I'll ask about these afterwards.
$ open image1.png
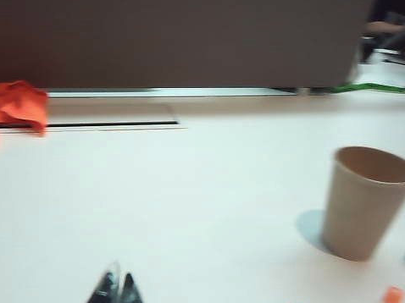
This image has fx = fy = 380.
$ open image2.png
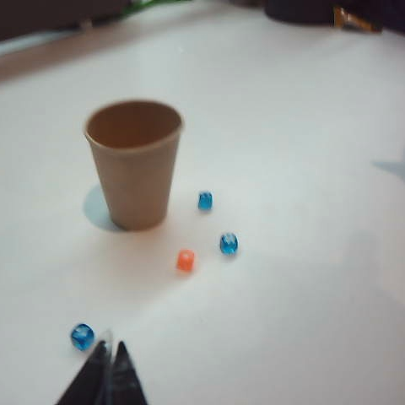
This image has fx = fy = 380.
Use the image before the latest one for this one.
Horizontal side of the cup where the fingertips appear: left
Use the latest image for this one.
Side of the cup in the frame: left.
